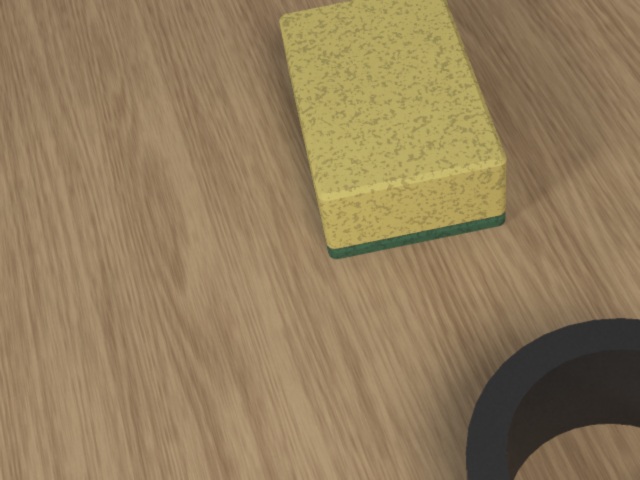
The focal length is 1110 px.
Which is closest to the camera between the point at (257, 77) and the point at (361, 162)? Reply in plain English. When the point at (257, 77) and the point at (361, 162) are compared by distance to the camera, the closer is the point at (361, 162).
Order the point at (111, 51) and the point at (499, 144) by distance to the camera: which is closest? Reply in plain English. Weighing the point at (111, 51) against the point at (499, 144) for camera distance, the nearer is the point at (499, 144).
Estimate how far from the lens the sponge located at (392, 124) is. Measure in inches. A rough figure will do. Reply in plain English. From the look of it, the sponge located at (392, 124) is 17 inches from the camera.
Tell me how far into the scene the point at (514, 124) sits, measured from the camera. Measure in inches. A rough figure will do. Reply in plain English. The point at (514, 124) sits 19 inches from the camera.
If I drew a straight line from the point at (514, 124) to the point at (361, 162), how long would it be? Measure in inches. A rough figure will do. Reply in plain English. A straight line from the point at (514, 124) to the point at (361, 162) would be 4 inches long.
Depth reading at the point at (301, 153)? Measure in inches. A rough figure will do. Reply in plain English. The z-distance from the camera to the point at (301, 153) is 19 inches.
